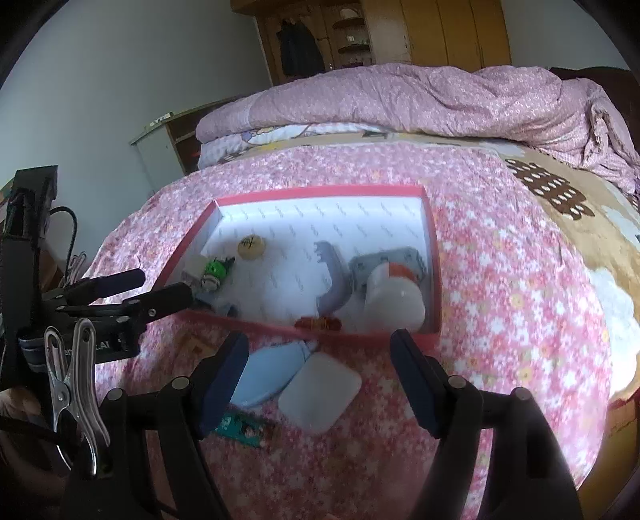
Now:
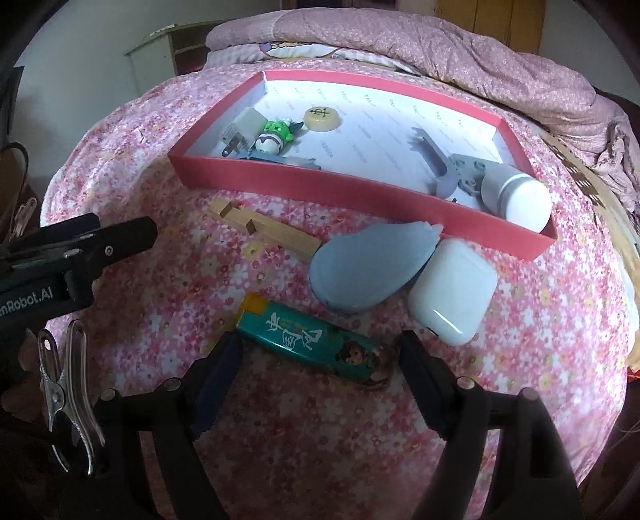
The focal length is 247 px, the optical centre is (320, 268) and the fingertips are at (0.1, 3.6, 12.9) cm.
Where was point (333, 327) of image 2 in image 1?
[237, 415]
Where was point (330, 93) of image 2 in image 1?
[268, 210]
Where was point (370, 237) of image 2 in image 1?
[256, 359]
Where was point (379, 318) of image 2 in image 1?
[266, 411]
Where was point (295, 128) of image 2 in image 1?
[229, 263]
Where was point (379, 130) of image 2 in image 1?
[296, 248]
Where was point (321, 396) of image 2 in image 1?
[231, 453]
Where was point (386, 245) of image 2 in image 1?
[264, 364]
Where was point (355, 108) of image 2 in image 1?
[283, 224]
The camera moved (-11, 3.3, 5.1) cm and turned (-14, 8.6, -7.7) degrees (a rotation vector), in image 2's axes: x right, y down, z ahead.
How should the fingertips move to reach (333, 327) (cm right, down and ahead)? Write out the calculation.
Same point in image 1: (237, 415)
Lens distortion: too large to triangulate
Estimated depth ≈ 11.3 cm
Right of the camera = (x - centre x) × depth / focal length = (333 - 320) × 11.3 / 247 = 0.6 cm
Down from the camera = (y - centre y) × depth / focal length = (327 - 268) × 11.3 / 247 = 2.7 cm
From the fingertips = (right, down, depth) - fingertips = (0.6, 2.7, 11.3) - (0.1, 3.6, 12.9) = (0.5, -0.9, -1.6) cm
Between the fingers? maybe
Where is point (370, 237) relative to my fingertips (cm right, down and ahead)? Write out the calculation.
Same point in image 1: (256, 359)
Lens distortion: small
Without the rotation = (256, 359) rotated by (14, -8.6, 7.7) degrees = (211, 286)
Shift in x = 211 - 370 = -159 px
Pixels from centre = 211 - 320 = -109 px
Depth = (focal length × move right - pixels from centre × move ahead) / shift = (247 × (-11) - (-109) × 5.1) / (-159) = (-2717 - (-555.9)) / (-159) = -2161.1 / (-159) = 13.6 cm
Right of the camera = (x - centre x) × depth / focal length = (370 - 320) × 13.6 / 247 = 2.8 cm
Down from the camera = (y - centre y) × depth / focal length = (237 - 268) × 13.6 / 247 = -1.7 cm
From the fingertips = (right, down, depth) - fingertips = (2.8, -1.7, 13.6) - (0.1, 3.6, 12.9) = (2.7, -5.3, 0.7) cm
Between the fingers? no
